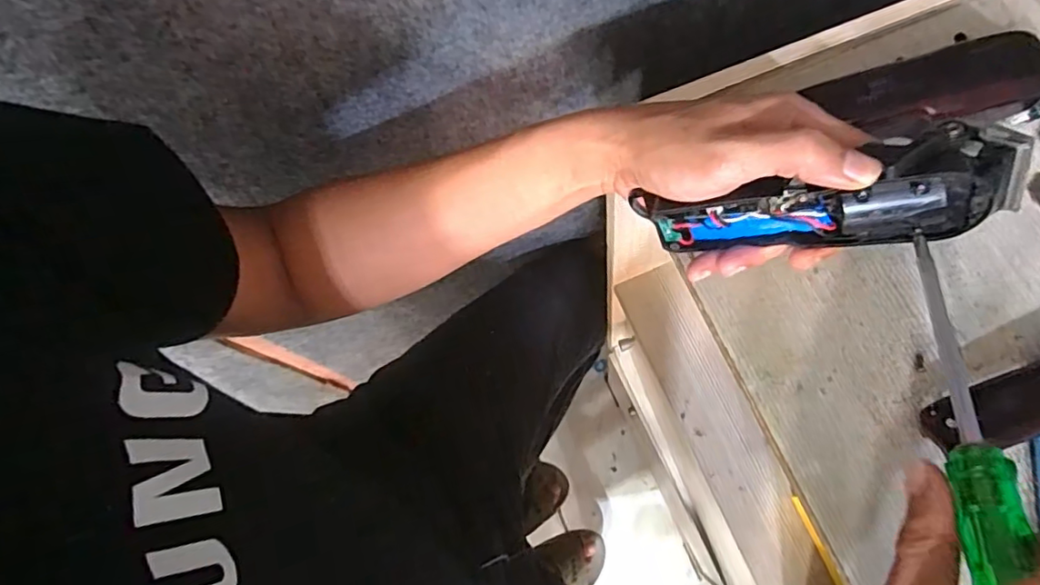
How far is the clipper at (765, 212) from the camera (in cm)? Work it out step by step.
Edge pixels: (661, 241), (1032, 158)
Physical span: about 18.6 cm
Apparent span = sqrt((1032 - 661)^2 + (241 - 158)^2) = 380 px
Focal length: about 580 px
Distance = focal length * physical span / apparent span = 580 * 18.6 / 380 = 28.4 cm
